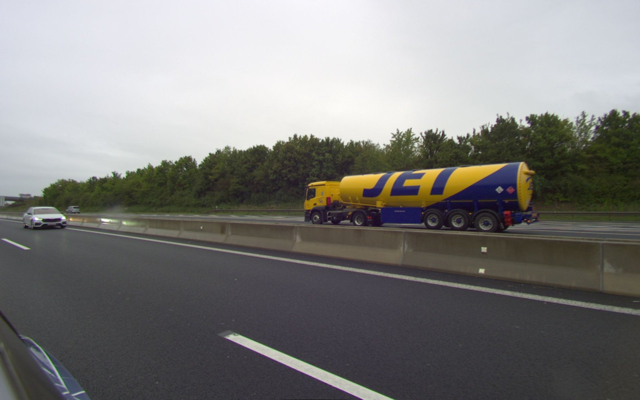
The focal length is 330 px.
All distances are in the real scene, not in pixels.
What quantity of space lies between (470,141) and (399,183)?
27.6 metres

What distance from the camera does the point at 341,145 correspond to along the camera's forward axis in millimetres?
53622

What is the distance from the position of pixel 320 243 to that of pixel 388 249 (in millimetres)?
2146

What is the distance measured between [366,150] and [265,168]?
17.7m

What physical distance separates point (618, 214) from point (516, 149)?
11.4 metres

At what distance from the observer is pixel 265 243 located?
10.8 meters

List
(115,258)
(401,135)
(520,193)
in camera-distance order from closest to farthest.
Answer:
(115,258), (520,193), (401,135)

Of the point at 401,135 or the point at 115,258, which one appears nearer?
the point at 115,258

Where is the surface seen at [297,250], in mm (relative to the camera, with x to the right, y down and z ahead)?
(-513, 1476, 9736)

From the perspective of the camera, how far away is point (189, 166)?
2944 inches

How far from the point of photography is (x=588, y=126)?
1387 inches

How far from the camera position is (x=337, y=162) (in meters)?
53.4

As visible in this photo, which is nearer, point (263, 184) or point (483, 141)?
point (483, 141)

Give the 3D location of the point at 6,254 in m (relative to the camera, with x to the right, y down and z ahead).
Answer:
(-9.94, 1.75, 10.70)

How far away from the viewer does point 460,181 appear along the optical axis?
54.9 ft

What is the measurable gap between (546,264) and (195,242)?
38.3 feet

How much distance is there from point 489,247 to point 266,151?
189 ft

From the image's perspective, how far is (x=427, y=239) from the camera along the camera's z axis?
24.2 feet

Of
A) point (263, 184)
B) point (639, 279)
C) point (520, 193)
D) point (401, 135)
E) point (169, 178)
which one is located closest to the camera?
point (639, 279)

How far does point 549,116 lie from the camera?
38.6 m

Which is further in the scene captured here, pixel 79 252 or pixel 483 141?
pixel 483 141

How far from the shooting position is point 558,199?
14.2 metres

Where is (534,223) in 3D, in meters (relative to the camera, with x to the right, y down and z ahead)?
(9.62, 1.03, 14.56)
